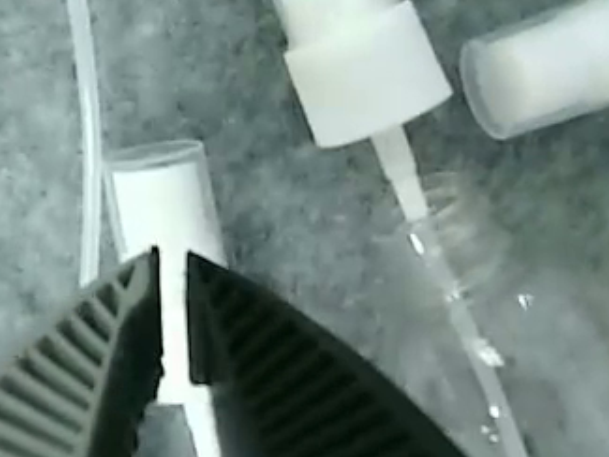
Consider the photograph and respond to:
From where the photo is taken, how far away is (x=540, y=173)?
0.152 m

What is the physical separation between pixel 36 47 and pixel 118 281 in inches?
1.83

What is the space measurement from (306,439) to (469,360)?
0.078 meters

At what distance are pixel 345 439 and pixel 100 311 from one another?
40 millimetres

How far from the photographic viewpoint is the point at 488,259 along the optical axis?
158 millimetres

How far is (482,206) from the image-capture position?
0.155 metres

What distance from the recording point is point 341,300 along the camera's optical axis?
0.158 m

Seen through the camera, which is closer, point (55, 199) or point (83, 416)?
point (83, 416)

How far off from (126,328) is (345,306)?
56 millimetres

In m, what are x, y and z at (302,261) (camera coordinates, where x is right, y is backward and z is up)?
(0.000, -0.154, -0.006)

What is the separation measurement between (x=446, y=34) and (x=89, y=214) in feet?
0.234

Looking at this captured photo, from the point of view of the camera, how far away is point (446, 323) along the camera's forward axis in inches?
6.42

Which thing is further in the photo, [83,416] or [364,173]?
[364,173]

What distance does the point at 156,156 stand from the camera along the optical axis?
0.479 feet

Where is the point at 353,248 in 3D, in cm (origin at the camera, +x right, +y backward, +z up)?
(0.9, -15.4, -0.4)

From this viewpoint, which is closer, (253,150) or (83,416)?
(83,416)

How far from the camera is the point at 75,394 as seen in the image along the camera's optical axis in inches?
3.93

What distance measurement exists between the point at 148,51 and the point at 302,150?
1.24 inches

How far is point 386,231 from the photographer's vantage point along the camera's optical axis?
15.5 centimetres

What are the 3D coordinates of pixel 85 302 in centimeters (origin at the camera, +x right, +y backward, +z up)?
(-3.0, -11.6, -1.0)

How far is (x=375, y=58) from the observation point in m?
0.132
